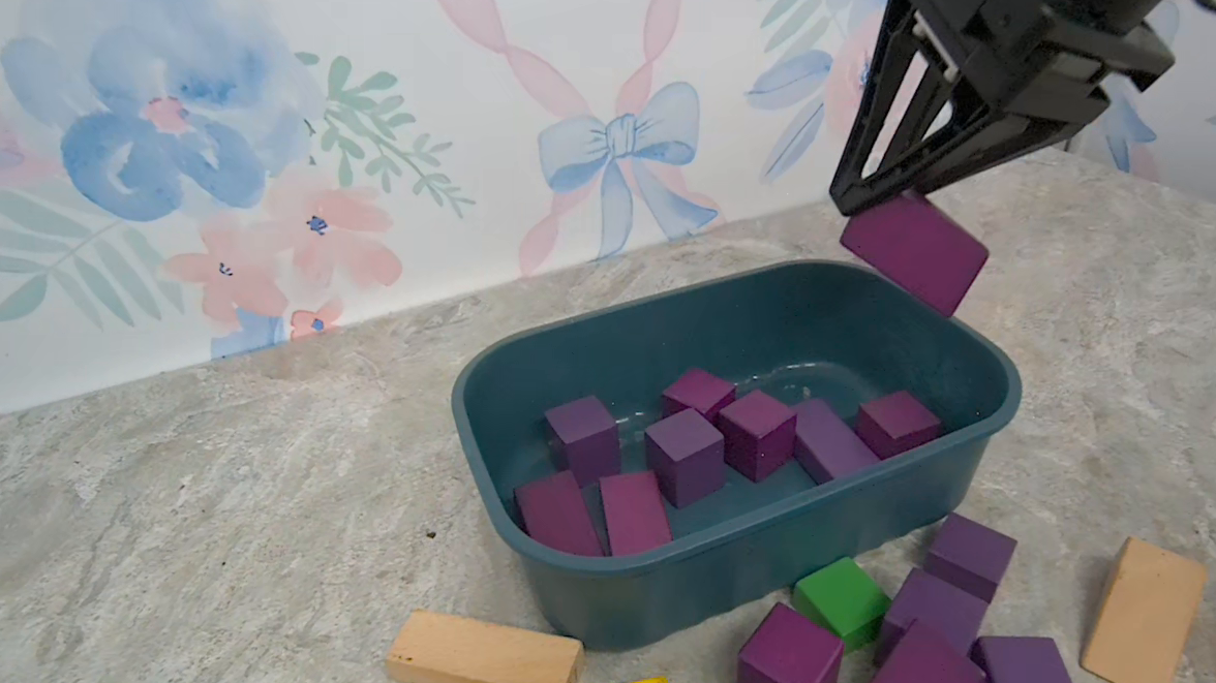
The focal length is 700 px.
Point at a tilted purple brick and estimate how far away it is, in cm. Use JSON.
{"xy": [914, 248], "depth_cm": 28.6}
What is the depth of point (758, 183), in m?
0.635
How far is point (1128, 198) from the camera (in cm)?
60.7
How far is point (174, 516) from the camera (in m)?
0.358
